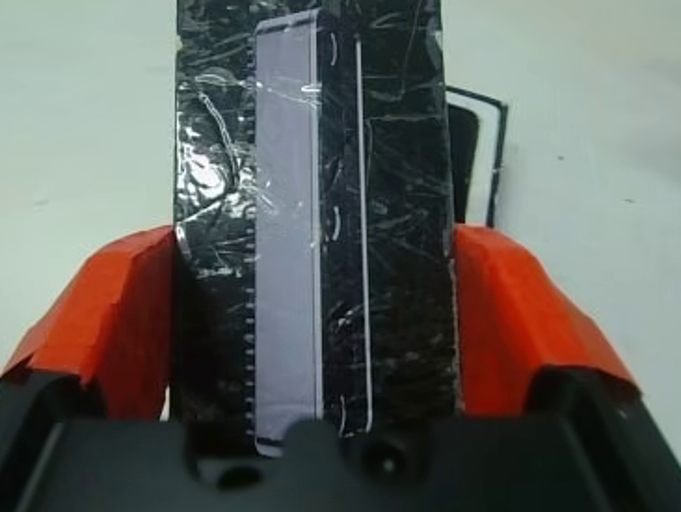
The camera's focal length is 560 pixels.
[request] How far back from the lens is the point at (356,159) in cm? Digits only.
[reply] 12.1
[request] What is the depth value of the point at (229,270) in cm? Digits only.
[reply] 11.7
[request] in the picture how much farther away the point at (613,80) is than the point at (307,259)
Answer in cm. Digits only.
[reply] 20.2
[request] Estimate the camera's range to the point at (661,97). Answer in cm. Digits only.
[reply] 31.6
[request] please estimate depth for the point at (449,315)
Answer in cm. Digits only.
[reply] 11.2
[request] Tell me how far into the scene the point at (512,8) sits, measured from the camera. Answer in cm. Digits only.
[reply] 35.1
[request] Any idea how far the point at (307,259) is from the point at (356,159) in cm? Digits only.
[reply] 2.4
